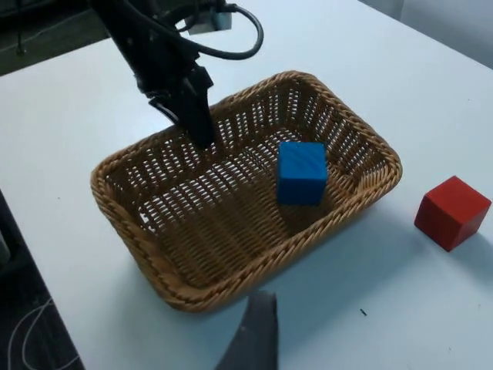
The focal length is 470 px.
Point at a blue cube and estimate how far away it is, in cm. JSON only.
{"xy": [301, 171], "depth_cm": 51.3}
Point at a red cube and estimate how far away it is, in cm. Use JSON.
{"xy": [451, 212], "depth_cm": 48.5}
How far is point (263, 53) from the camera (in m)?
0.792
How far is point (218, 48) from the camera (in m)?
0.808
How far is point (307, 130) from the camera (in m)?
0.618
